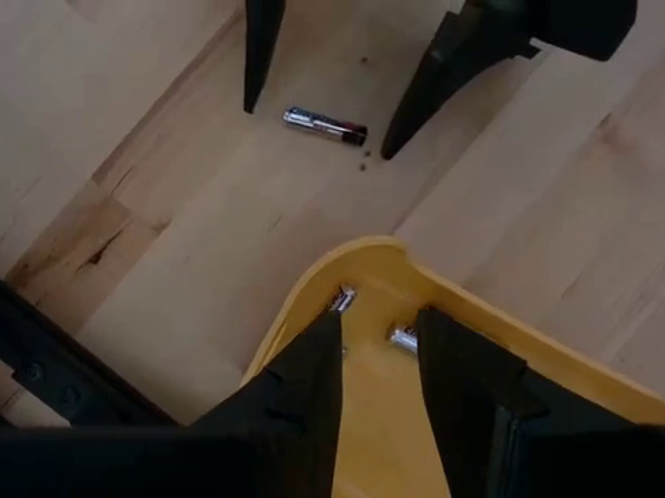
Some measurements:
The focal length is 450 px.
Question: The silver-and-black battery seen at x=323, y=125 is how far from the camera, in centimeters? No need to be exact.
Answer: 23 centimeters.

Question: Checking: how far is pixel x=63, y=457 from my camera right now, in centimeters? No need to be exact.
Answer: 4 centimeters.

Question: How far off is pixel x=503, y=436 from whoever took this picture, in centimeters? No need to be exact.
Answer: 6 centimeters.

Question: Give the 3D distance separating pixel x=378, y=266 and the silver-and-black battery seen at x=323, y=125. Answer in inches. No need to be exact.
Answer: 3 inches.

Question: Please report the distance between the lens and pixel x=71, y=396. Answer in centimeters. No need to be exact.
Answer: 21 centimeters.

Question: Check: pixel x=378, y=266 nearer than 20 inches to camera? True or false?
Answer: True.

